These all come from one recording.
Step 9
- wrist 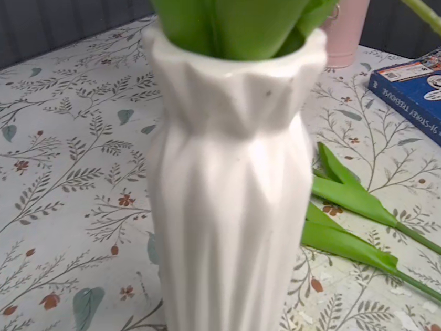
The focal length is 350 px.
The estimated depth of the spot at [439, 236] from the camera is 11.2 in.
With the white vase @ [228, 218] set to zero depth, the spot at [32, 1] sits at 16.4 in.
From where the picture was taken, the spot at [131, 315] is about 9.0 in away.
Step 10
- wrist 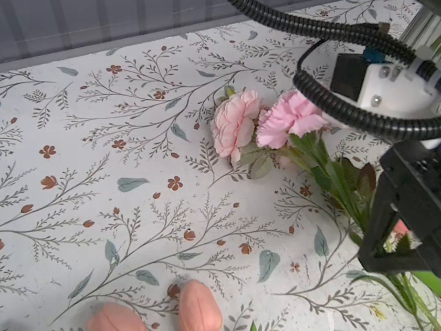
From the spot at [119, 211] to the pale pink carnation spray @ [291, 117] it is 7.6 in.
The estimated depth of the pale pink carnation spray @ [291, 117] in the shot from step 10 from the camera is 14.1 in.
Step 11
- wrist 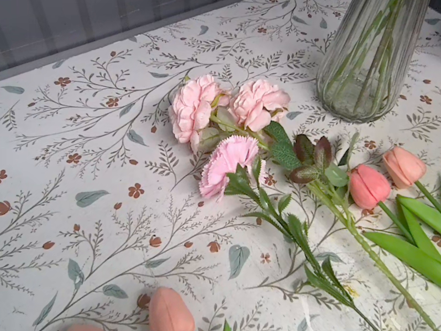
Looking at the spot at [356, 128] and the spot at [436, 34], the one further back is the spot at [436, 34].
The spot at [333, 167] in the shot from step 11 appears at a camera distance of 13.9 in.
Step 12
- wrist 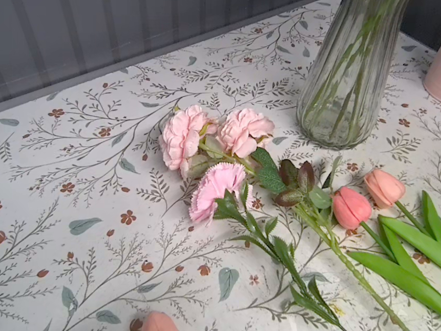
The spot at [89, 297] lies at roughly 12.6 in from the camera.
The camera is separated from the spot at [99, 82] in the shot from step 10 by 18.0 in.
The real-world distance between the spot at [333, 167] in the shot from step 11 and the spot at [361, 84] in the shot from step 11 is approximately 4.2 in.
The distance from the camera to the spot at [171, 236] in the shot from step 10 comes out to 13.3 in.
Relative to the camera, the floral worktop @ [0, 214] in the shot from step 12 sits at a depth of 14.7 in.
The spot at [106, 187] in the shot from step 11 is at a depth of 14.5 in.
